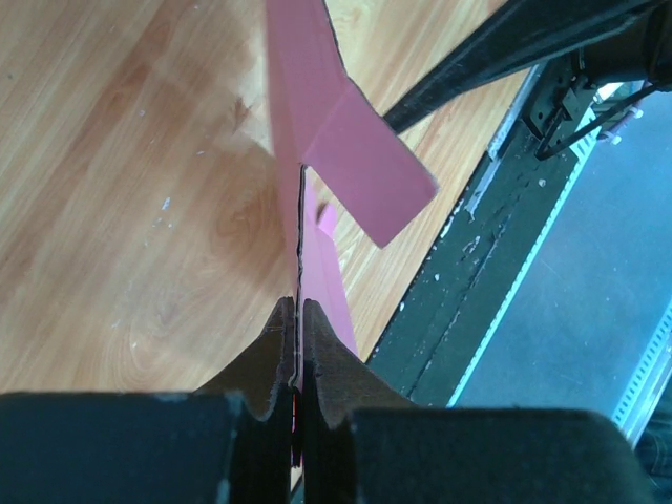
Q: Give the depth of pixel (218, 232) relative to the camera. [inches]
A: 11.5 in
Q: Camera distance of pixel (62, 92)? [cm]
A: 22.8 cm
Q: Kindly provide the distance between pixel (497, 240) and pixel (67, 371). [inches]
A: 14.6 in
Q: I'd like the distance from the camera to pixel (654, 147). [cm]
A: 57.0 cm
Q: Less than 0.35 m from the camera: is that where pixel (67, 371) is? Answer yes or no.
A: Yes
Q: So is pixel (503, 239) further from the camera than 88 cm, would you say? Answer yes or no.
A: No
